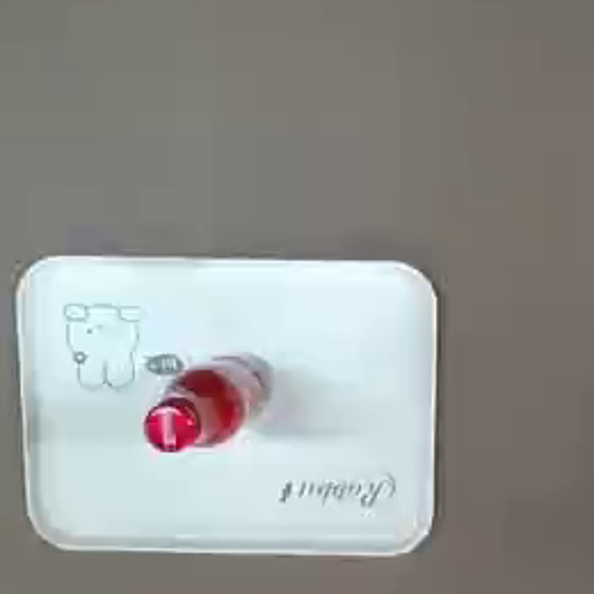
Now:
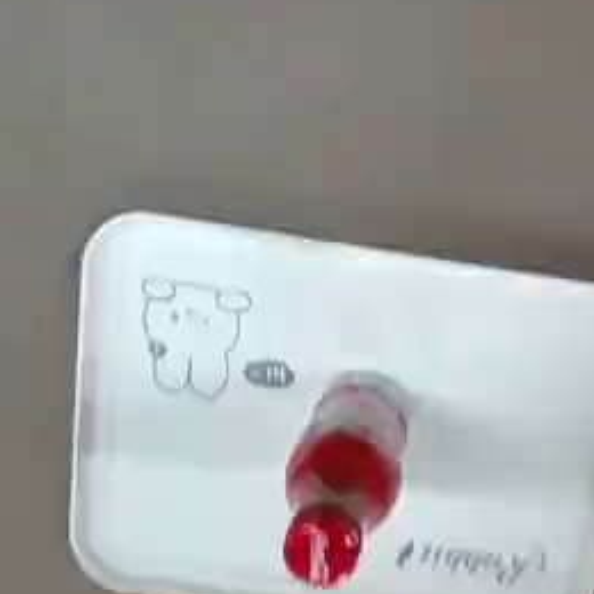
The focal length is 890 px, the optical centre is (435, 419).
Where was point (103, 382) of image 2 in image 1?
[42, 388]
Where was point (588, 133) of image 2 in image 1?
[368, 157]
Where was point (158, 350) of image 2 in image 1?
[80, 358]
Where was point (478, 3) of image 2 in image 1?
[276, 79]
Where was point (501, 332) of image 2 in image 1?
[330, 309]
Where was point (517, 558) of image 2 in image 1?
[372, 484]
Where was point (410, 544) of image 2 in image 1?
[289, 483]
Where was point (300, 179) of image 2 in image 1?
[168, 218]
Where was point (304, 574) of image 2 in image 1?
[162, 447]
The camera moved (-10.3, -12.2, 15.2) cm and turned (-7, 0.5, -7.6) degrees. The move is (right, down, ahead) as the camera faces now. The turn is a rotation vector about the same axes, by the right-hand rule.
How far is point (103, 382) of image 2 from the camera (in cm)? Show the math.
Match in image 1: (42, 388)
Lens distortion: small
Without the rotation = (42, 388) rotated by (7, -0.5, 7.6) degrees = (42, 224)
Shift in y = 224 - 382 = -158 px
Pixels from centre = 224 - 419 = -195 px
Depth = (focal length * move down - pixels from centre * move ahead) / shift = (890 * (-12.2) - (-195) * 15.2) / (-158) = (-10858 - (-2964)) / (-158) = -7894 / (-158) = 50.0 cm
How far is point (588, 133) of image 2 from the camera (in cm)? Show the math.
Match in image 1: (368, 157)
Lens distortion: small
Without the rotation = (368, 157) rotated by (7, -0.5, 7.6) degrees = (401, 26)
Shift in x = 401 - 588 = -187 px
Pixels from centre = 401 - 435 = -34 px
Depth = (focal length * move right - pixels from centre * move ahead) / shift = (890 * (-10.3) - (-34) * 15.2) / (-187) = (-9167 - (-516.8)) / (-187) = -8650.2 / (-187) = 46.3 cm
